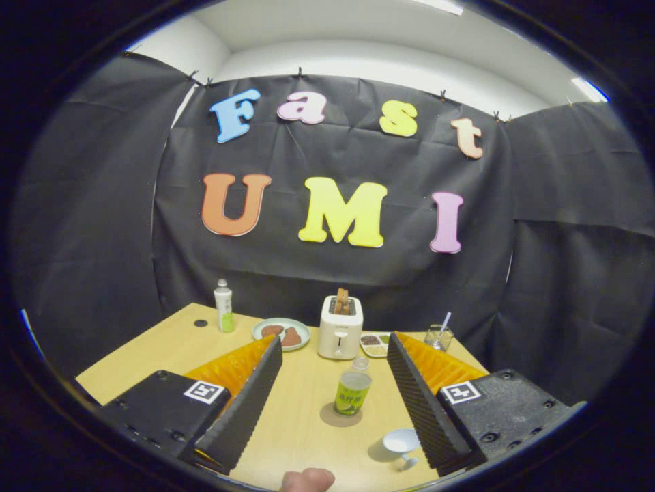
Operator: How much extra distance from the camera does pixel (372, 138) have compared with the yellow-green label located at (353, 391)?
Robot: 52.1 cm more distance.
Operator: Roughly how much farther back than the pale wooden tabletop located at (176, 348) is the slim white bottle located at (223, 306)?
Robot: By about 18.0 cm.
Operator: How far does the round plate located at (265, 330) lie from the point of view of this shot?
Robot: 68.9 cm or so.
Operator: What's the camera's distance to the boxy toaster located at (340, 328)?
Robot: It's 57.1 cm away.
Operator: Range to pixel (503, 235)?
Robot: Around 82.5 cm.
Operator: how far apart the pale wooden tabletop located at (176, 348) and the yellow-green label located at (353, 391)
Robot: roughly 52.1 cm
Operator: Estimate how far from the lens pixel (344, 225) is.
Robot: Maybe 85.2 cm.
